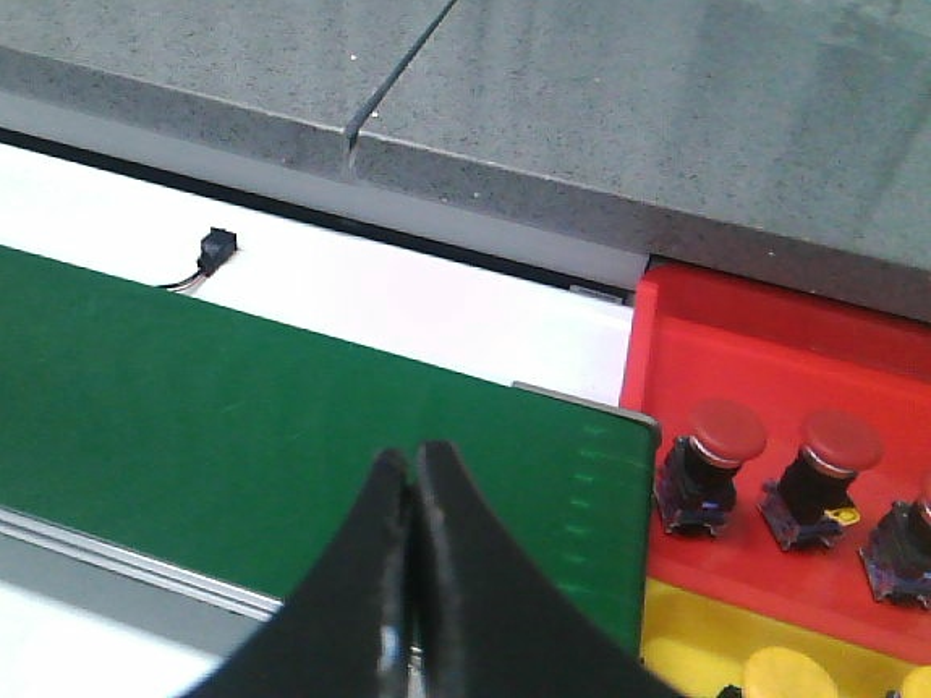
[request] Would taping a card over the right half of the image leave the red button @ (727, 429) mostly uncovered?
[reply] no
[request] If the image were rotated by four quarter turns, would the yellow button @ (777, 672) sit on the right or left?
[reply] right
